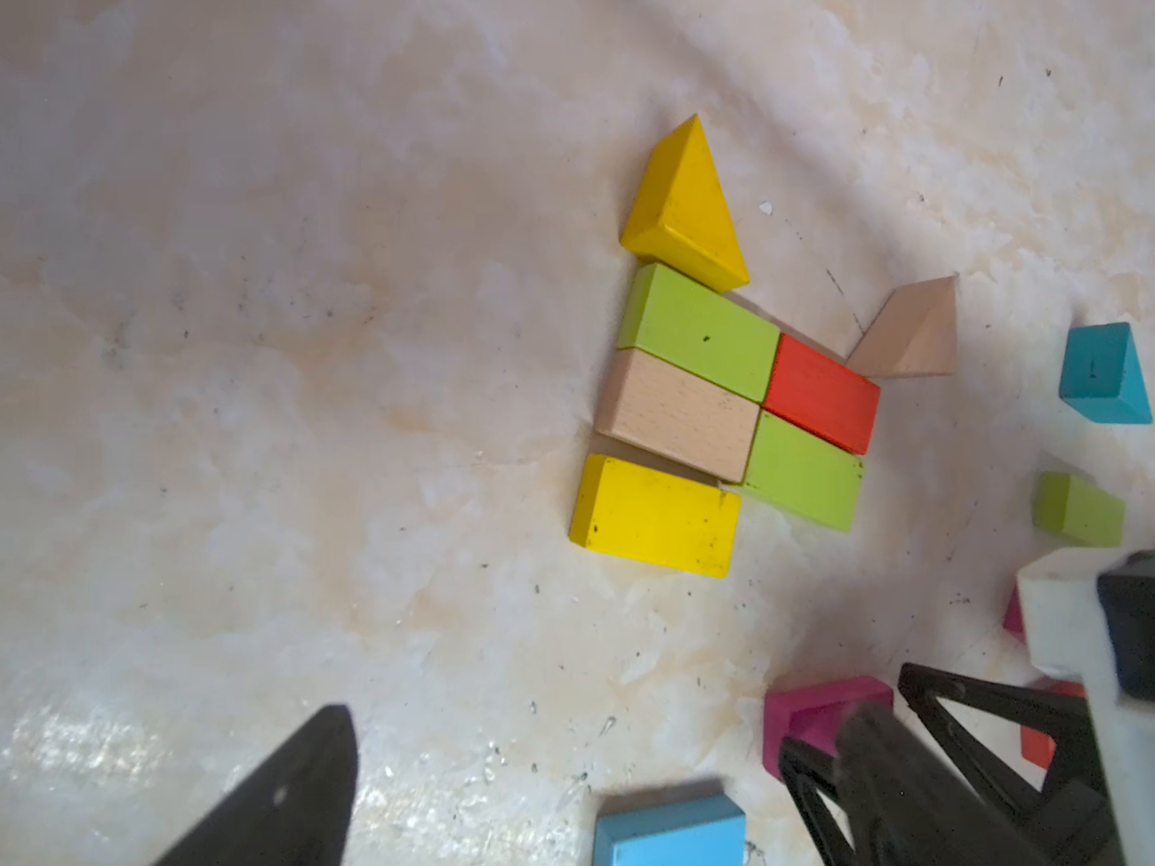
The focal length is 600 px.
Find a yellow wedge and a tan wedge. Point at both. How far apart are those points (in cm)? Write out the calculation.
Yellow wedge: pixel (687, 206), depth ≈ 20.1 cm
Tan wedge: pixel (913, 332), depth ≈ 25.3 cm
Difference in the image plane ≈ 10.8 cm
Depth difference = 25.3 - 20.1 = 5.2 cm
Distance = √(difference in the image plane² + depth difference²) = √(10.8² + 5.2²) = 12.0 cm
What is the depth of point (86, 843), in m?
0.15
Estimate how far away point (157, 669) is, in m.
0.16
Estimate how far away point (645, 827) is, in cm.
21.4
